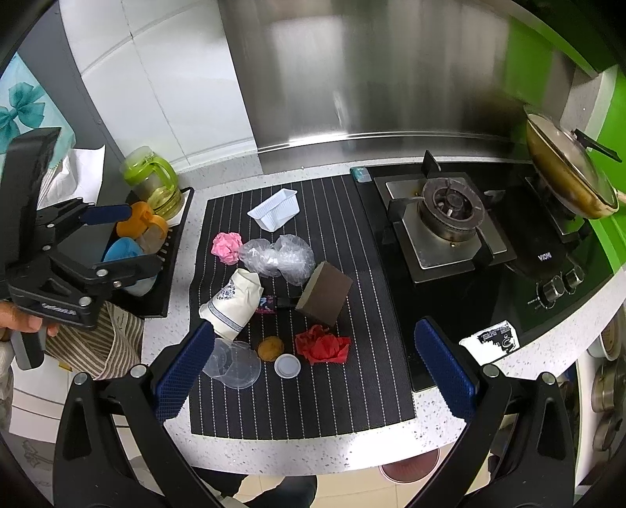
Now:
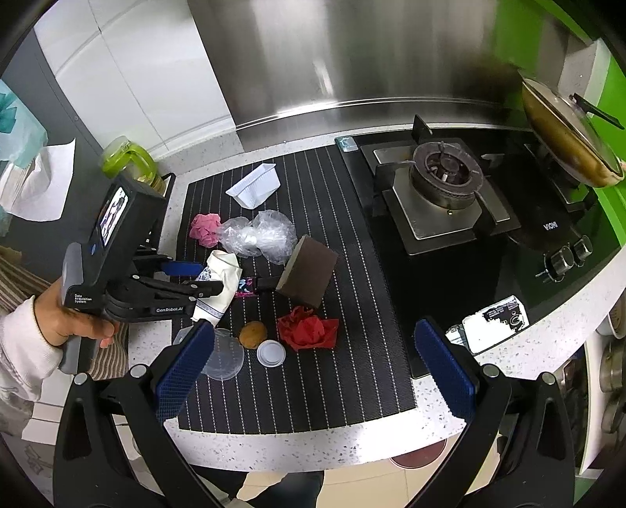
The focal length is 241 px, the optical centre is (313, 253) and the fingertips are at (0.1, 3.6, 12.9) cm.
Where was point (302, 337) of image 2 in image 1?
[319, 352]
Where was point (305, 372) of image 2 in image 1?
[317, 384]
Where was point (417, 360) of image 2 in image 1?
[418, 377]
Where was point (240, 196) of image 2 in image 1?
[263, 220]
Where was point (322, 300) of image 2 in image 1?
[336, 320]
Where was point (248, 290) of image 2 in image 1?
[268, 308]
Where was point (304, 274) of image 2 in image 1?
[321, 296]
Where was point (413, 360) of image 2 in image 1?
[415, 377]
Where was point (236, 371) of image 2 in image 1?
[252, 380]
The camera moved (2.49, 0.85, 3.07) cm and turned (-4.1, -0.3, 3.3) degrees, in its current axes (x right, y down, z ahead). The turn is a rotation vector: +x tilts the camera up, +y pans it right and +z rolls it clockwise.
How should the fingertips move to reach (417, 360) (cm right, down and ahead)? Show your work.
Same point in image 1: (418, 377)
Lens distortion: too large to triangulate
Estimated depth ≈ 23.4 cm
Right of the camera ≈ 11.7 cm
Down from the camera ≈ 12.1 cm
From the fingertips = (right, down, depth) - fingertips = (11.7, 12.1, 23.4) - (0.1, 3.6, 12.9) = (11.6, 8.5, 10.5) cm
Is that point where the fingertips would close? no
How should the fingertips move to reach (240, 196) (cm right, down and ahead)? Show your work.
Same point in image 1: (263, 220)
Lens distortion: too large to triangulate
Estimated depth ≈ 32.6 cm
Right of the camera ≈ -10.3 cm
Down from the camera ≈ -8.1 cm
From the fingertips = (right, down, depth) - fingertips = (-10.3, -8.1, 32.6) - (0.1, 3.6, 12.9) = (-10.4, -11.7, 19.7) cm
Is that point where the fingertips would close? no
